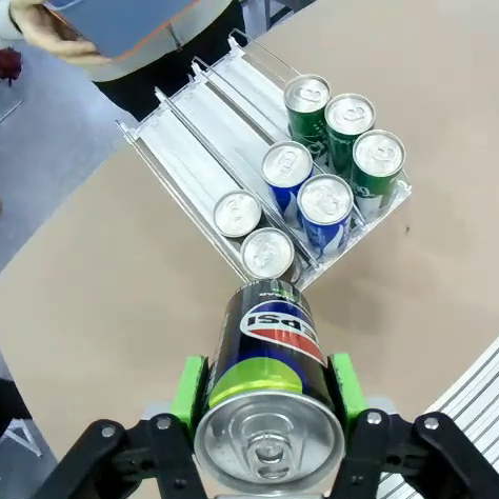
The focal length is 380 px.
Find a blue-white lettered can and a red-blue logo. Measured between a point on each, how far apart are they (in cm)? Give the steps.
Blue-white lettered can: at (325, 195), depth ≈ 35.1 cm
Red-blue logo: at (281, 323), depth ≈ 14.6 cm
Difference across the image ≈ 9.6 cm
Depth difference = 35.1 − 14.6 = 20.5 cm
Distance = √(difference across the image² + depth difference²) = √(9.6² + 20.5²) = 22.6 cm
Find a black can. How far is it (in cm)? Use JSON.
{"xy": [270, 402], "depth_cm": 10.4}
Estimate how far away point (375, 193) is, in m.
0.38
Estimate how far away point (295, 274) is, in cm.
40.8
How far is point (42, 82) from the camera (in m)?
1.92
